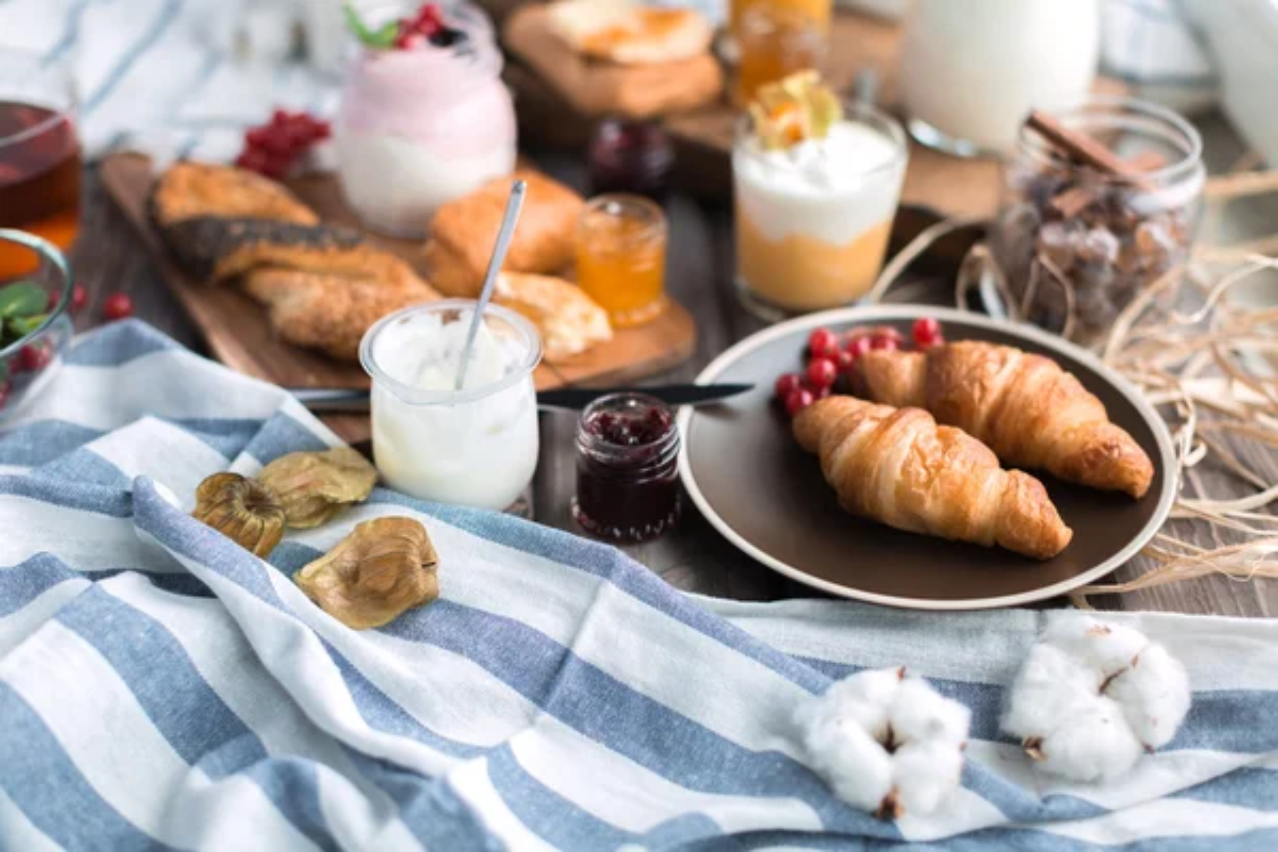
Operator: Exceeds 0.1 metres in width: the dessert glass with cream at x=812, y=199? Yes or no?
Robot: No.
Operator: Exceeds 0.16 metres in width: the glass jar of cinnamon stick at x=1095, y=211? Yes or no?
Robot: No.
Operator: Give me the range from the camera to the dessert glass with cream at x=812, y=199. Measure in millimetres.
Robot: 1021
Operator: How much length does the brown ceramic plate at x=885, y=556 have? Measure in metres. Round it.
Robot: 0.21
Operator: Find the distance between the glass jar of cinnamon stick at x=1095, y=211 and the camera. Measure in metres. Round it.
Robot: 0.99
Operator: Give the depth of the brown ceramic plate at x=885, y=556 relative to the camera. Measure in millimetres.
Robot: 875
